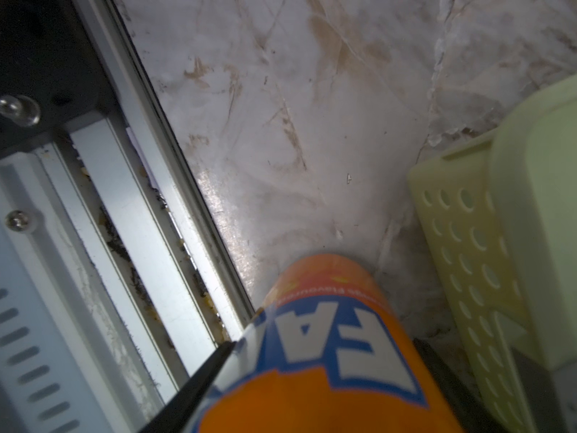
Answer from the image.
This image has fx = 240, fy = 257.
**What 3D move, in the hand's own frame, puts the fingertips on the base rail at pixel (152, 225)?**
left 0.097 m, up 0.023 m and forward 0.055 m

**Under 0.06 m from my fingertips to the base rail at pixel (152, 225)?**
no

